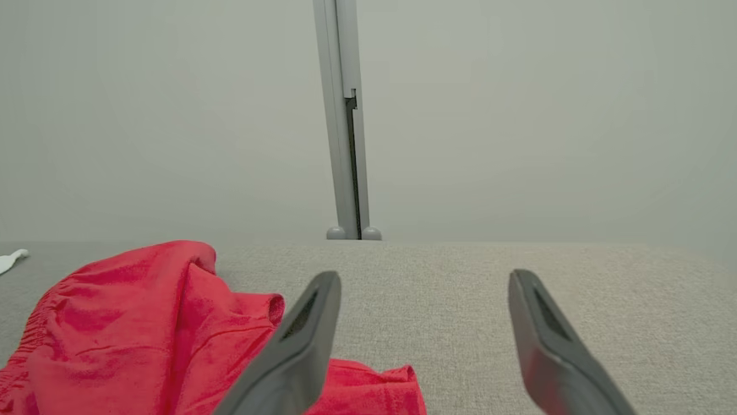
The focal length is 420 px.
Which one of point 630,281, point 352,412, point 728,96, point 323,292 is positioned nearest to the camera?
point 323,292

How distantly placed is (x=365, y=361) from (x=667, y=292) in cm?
28.9

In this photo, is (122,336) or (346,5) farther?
(346,5)

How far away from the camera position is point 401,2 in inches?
26.81

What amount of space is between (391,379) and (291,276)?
0.18m

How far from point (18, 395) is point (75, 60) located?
2.381ft

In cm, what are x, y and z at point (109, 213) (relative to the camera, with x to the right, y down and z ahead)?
(-53.0, 1.4, 91.6)

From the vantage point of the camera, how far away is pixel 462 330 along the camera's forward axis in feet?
1.05

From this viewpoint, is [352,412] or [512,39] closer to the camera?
[352,412]

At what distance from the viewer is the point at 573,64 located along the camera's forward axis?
26.63 inches

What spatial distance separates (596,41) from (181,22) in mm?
696

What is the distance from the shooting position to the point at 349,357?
29.6cm

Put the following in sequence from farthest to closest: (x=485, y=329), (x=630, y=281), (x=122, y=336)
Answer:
(x=630, y=281), (x=485, y=329), (x=122, y=336)

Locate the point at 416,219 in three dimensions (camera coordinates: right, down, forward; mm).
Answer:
(95, 26, 831)

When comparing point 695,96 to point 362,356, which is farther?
point 695,96

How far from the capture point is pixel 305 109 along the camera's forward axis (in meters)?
0.77

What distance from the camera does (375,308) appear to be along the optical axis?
0.35 m

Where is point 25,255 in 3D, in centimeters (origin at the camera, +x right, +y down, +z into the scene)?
(-38.8, 5.5, 50.7)

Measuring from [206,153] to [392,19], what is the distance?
424mm

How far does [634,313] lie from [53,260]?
59.1cm

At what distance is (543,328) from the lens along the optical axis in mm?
81

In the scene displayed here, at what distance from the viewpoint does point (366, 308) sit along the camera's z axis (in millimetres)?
353

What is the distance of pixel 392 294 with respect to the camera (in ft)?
1.23
